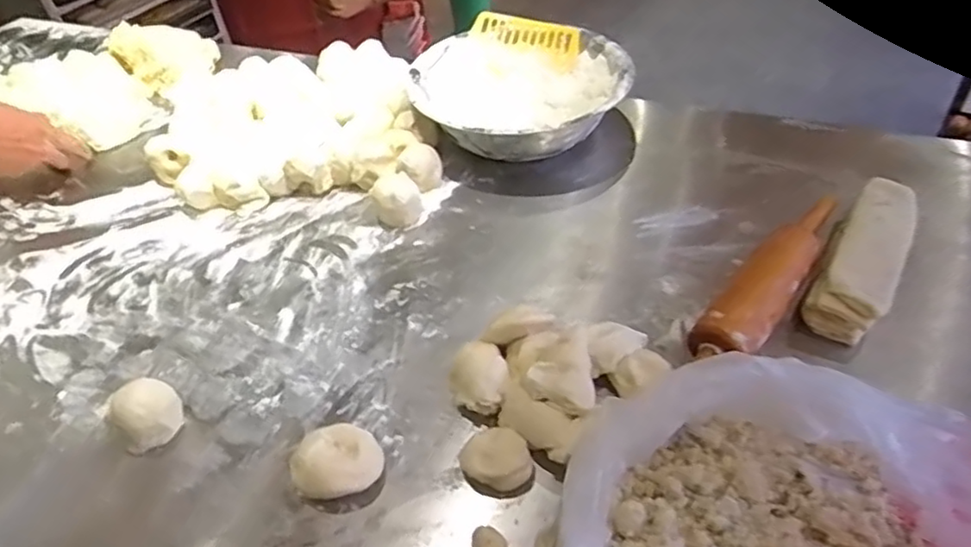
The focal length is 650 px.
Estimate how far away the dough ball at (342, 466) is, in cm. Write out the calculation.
Edge pixels: (288, 461), (385, 461)
True size ≈ 7.7 cm
Size in the image = 385 - 288 = 97 px
Depth = focal length × true size / size in the image = 650 × 7.7 / 97 = 51.6 cm
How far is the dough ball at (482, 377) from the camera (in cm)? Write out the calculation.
Edge pixels: (479, 340), (479, 414)
True size ≈ 6.5 cm
Size in the image = 414 - 340 = 74 px
Depth = focal length × true size / size in the image = 650 × 6.5 / 74 = 57.1 cm
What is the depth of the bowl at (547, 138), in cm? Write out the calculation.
Edge pixels: (408, 91), (634, 80)
True size ≈ 29.8 cm
Size in the image = √((634 - 408)² + (91 - 80)²) = 226 px
Depth = focal length × true size / size in the image = 650 × 29.8 / 226 = 85.7 cm
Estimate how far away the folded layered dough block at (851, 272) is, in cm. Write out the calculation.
Edge pixels: (899, 183), (831, 340)
True size ≈ 16.2 cm
Size in the image = √((899 - 831)² + (340 - 183)²) = 171 px
Depth = focal length × true size / size in the image = 650 × 16.2 / 171 = 61.6 cm
